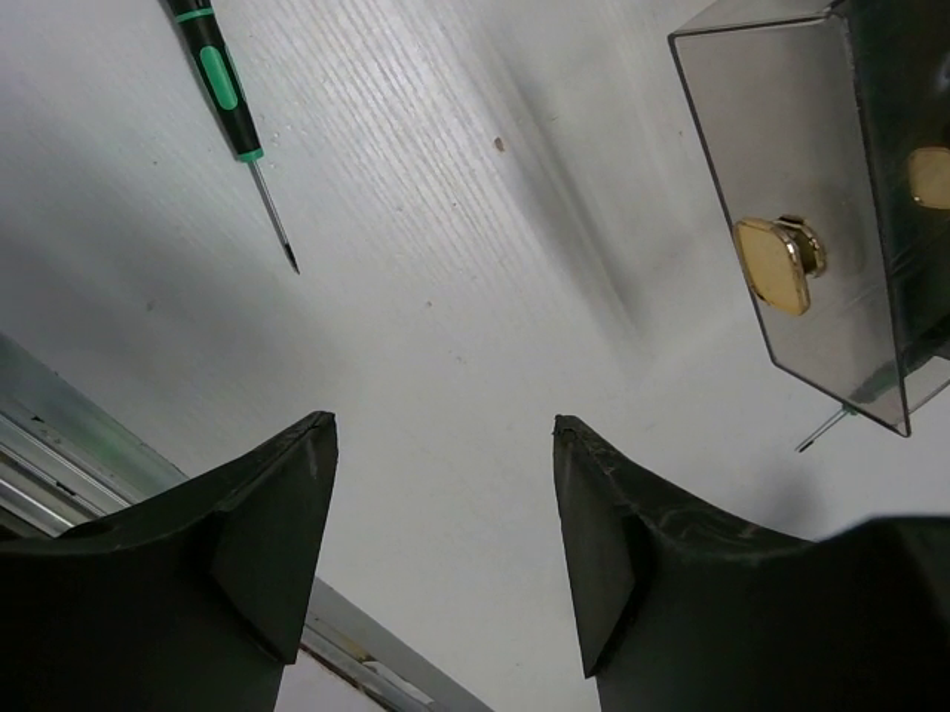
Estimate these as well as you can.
Prompt: For someone facing the camera, would it be right to tell them the gold knob at (777, 264) is on their right compared to the green-and-black screwdriver at (223, 77)?
Response: no

Prompt: Which side of the gold knob at (777, 264), right or left in the camera view, faces away from the green-and-black screwdriver at (223, 77)?
Response: right

Prompt: Suppose a half-photo thumbnail must include the part of the pulled-out brownish drawer at (802, 163). Which half, left or right, should it show?
Response: right

Prompt: Scanning the photo from its left edge to its right, does the centre come before or after the pulled-out brownish drawer at (802, 163)?
Response: before

